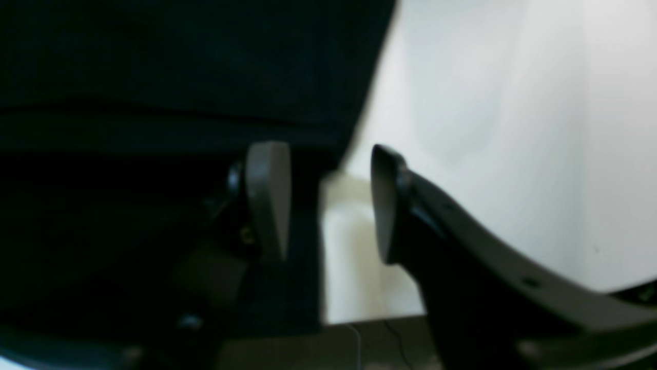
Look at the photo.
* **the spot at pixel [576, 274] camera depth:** 20.0 centimetres
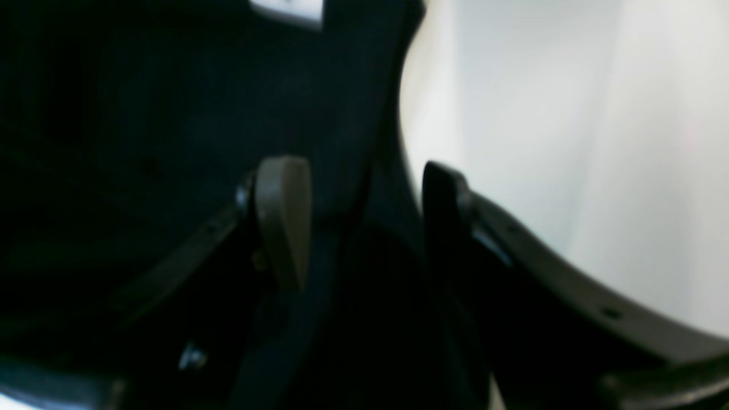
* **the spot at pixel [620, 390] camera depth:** 4.1 centimetres
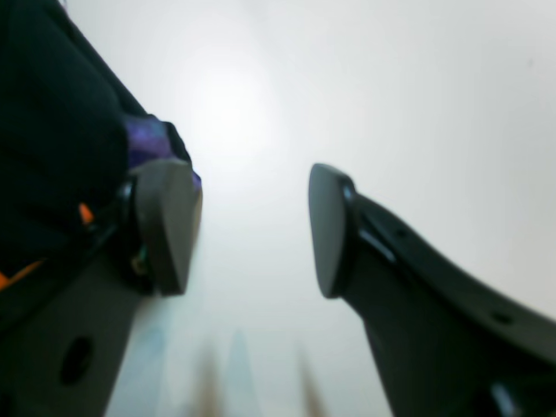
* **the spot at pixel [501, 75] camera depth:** 26.6 centimetres
